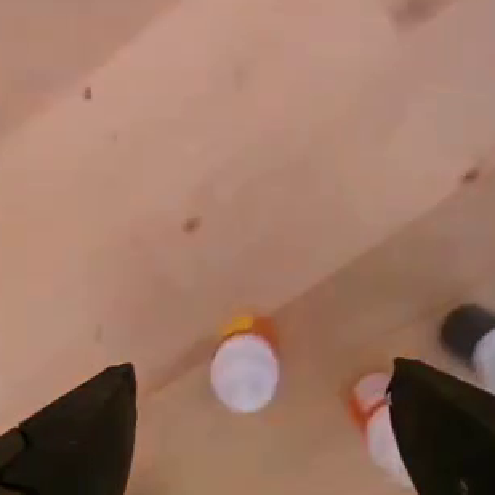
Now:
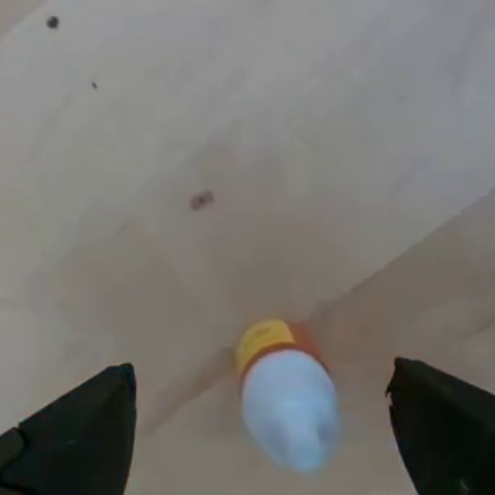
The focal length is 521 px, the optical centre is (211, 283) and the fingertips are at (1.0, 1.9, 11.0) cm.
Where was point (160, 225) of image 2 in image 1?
[160, 243]
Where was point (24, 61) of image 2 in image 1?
[65, 123]
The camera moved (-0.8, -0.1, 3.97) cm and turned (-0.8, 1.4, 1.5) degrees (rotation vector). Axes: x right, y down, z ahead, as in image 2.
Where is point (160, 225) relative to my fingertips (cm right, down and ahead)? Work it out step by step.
Match in image 1: (160, 243)
Lens distortion: small
Corrected for the turn = (160, 243) rotated by (0.8, -1.4, -1.5) degrees = (146, 237)
Shift in x = 146 - 160 = -14 px
Pixels from centre = 146 - 211 = -65 px
Depth = (focal length * move right - pixels from centre * move ahead) / shift = (521 * (-0.8) - (-65) * 3.97) / (-14) = (-416.8 - (-258.05)) / (-14) = -158.75 / (-14) = 11.3 cm
Right of the camera = (x - centre x) * depth / focal length = (160 - 211) * 11.3 / 521 = -1.1 cm
Down from the camera = (y - centre y) * depth / focal length = (225 - 283) * 11.3 / 521 = -1.3 cm
Offset = (right, down, depth) - fingertips = (-1.1, -1.3, 11.3) - (1.0, 1.9, 11.0) = (-2.1, -3.2, 0.3) cm
Between the fingers? no
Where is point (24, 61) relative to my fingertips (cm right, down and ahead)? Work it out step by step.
Match in image 1: (65, 123)
Lens distortion: small
Corrected for the turn = (65, 123) rotated by (0.8, -1.4, -1.5) degrees = (46, 118)
Shift in y = 118 - 61 = 57 px
Pixels from centre = 118 - 283 = -165 px
Depth = (focal length * move down - pixels from centre * move ahead) / shift = (521 * (-0.1) - (-165) * 3.97) / 57 = (-52.1 - (-655.05)) / 57 = 602.95 / 57 = 10.6 cm
Right of the camera = (x - centre x) * depth / focal length = (24 - 211) * 10.6 / 521 = -3.8 cm
Down from the camera = (y - centre y) * depth / focal length = (61 - 283) * 10.6 / 521 = -4.5 cm
Offset = (right, down, depth) - fingertips = (-3.8, -4.5, 10.6) - (1.0, 1.9, 11.0) = (-4.8, -6.4, -0.4) cm
Between the fingers? no
